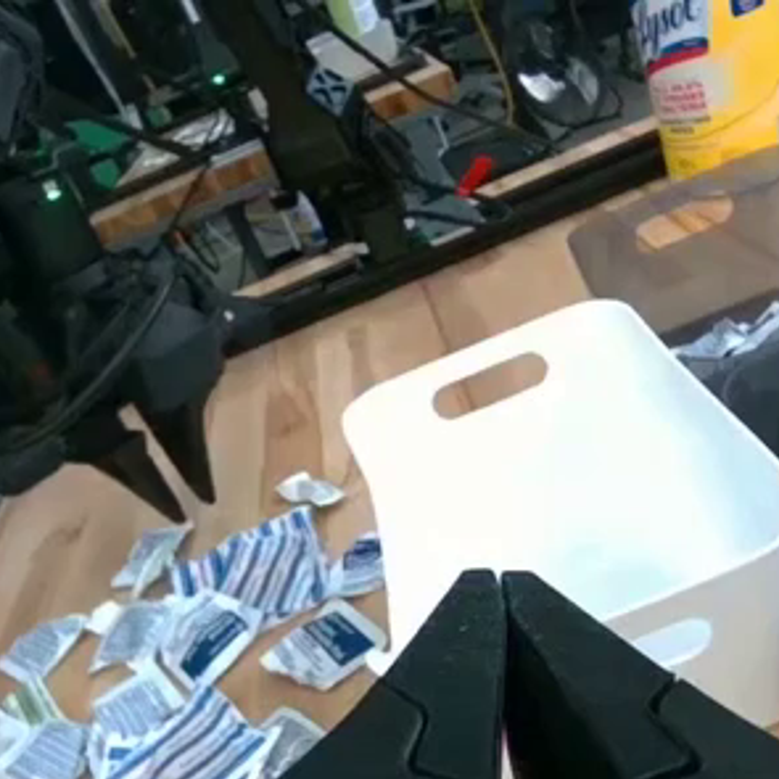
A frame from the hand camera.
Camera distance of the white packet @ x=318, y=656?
~386 millimetres
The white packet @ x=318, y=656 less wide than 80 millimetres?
yes
